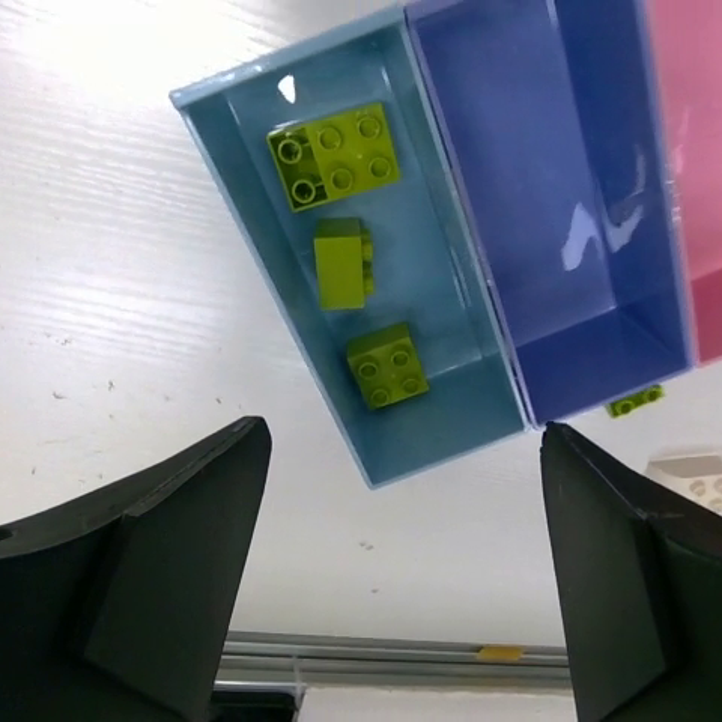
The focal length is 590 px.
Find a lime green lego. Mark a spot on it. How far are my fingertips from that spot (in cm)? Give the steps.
Where the fingertips would meet: at (397, 432), depth ≈ 14.9 cm
Lime green lego: at (339, 157), depth ≈ 23.7 cm
Ahead = object depth − fingertip depth = 23.7 − 14.9 = 8.8 cm
Right of the fingertips ≈ -2.7 cm
Down from the fingertips ≈ -10.1 cm
Straight-line distance = √(ahead² + right² + down²) = √(8.8² + (-2.7)² + (-10.1)²) = 13.7 cm
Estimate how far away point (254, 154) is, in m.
0.248
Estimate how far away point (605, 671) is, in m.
0.092
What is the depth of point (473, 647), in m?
0.428
